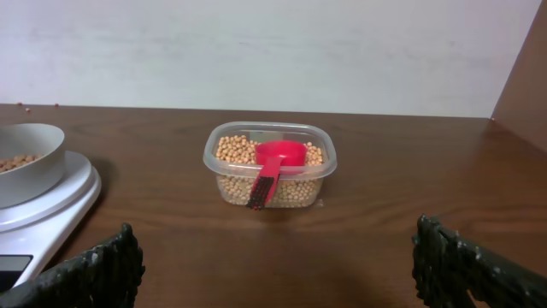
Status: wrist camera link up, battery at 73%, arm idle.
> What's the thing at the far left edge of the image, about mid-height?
It's a whitish bowl with some small brown pieces in it, sitting on a white device.
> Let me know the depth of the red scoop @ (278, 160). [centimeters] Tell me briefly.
From the viewpoint of this photo, the red scoop @ (278, 160) is 31.4 cm away.
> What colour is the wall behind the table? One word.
White
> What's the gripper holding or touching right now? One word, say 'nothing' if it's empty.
Nothing
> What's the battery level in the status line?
73%
